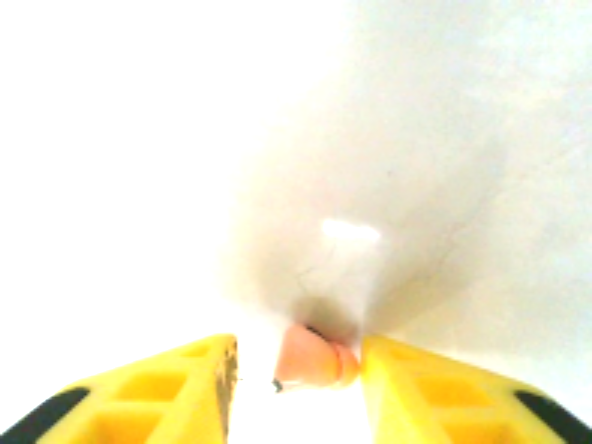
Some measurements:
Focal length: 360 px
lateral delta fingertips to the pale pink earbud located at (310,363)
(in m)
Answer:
right 0.003 m
